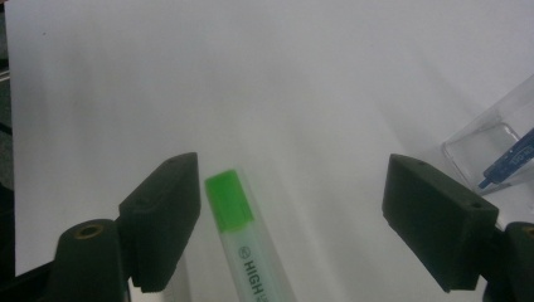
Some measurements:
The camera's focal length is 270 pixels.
Question: Tell me if the bright green cap at (232, 213) is wider than 50 millimeters.
Answer: No.

Question: What is the real-world size of the bright green cap at (232, 213) at its longest? Measure in millimeters. Leave out the unit.
Answer: 39

Question: What's the camera's distance to the green highlighter at (262, 285)? Measure in millimeters. Leave out the unit.
Answer: 164

